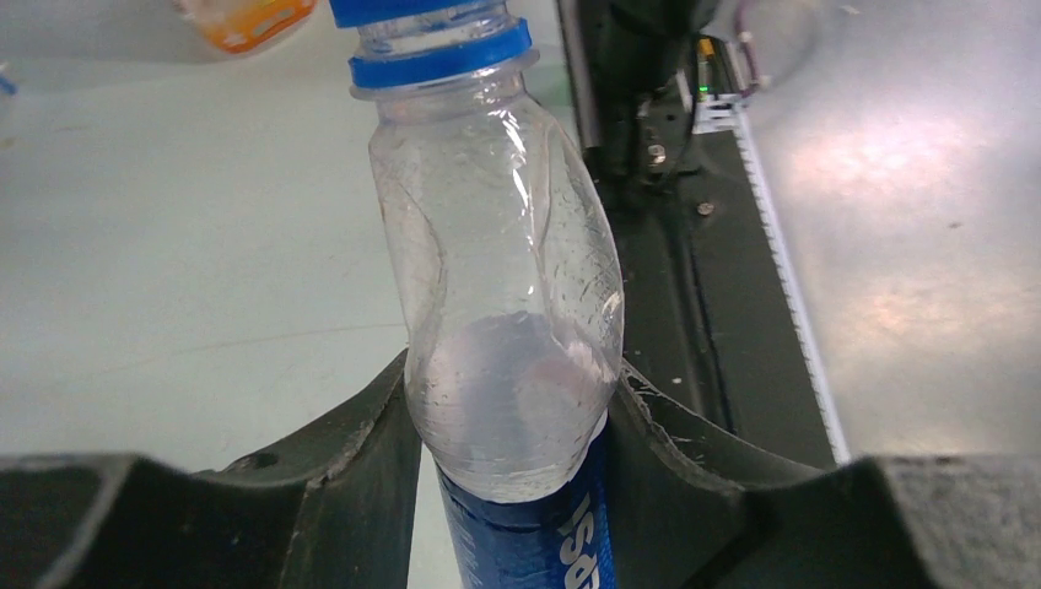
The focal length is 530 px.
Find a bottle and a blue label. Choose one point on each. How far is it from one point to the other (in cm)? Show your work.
Bottle: at (503, 257), depth ≈ 8.8 cm
Blue label: at (533, 545), depth ≈ 11.0 cm
Gap in the image plane ≈ 5.9 cm
Depth gap = 11.0 - 8.8 = 2.2 cm
Distance = sqrt(gap in the image plane^2 + depth gap^2) = sqrt(5.9^2 + 2.2^2) = 6.3 cm
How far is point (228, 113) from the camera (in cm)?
41.1
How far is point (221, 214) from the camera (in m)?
0.377
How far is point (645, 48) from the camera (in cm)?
35.7
